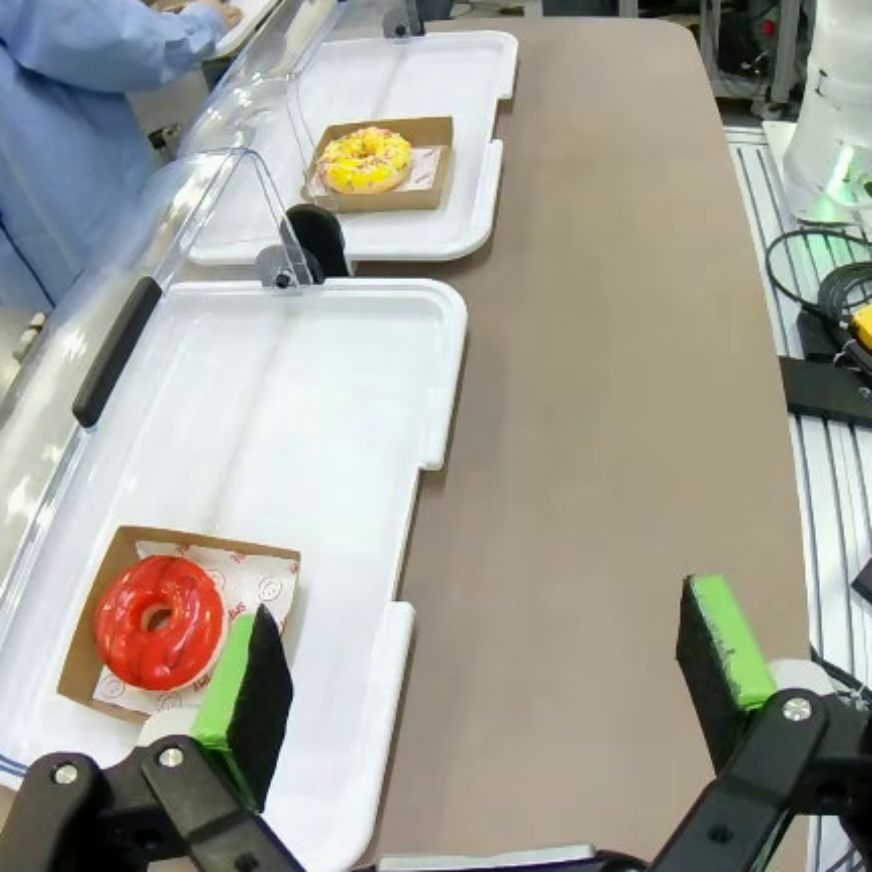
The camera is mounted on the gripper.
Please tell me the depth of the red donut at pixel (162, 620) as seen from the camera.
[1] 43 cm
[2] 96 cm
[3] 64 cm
1
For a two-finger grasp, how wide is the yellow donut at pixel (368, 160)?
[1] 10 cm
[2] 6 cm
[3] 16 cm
1
